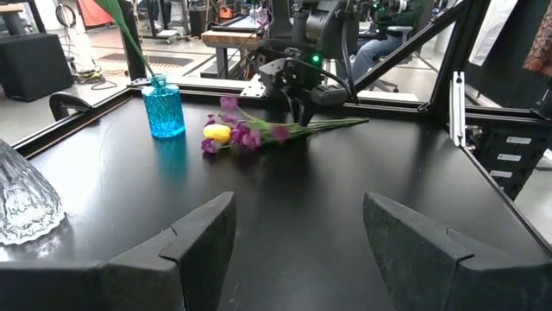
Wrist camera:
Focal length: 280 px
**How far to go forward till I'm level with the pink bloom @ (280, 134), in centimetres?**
Looks like 38.3 centimetres.

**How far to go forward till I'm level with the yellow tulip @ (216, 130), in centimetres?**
Looks like 36.1 centimetres.

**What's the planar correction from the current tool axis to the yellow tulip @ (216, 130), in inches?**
Move the gripper 4.5 inches left and 2.4 inches down.

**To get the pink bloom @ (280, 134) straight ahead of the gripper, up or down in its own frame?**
In gripper coordinates, the vertical direction toward the pink bloom @ (280, 134) is down.

